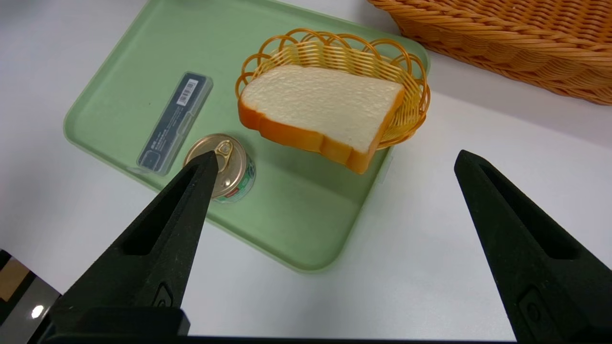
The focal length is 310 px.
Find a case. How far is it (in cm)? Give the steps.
Pixel: (174, 121)
Edge pixels: (146, 172), (204, 76)
Apparent size = √((204 − 146)² + (172 − 76)²) = 112 px
True size ≈ 12.8 cm
Depth = focal length × true size ÷ apparent size = 310 × 12.8 ÷ 112 = 35.4 cm
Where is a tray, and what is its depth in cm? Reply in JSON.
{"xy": [287, 224], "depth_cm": 30.7}
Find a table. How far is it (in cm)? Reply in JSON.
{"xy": [430, 267], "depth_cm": 27.4}
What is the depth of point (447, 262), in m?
0.27
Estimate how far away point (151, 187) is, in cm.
34.3
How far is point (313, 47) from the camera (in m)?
0.31
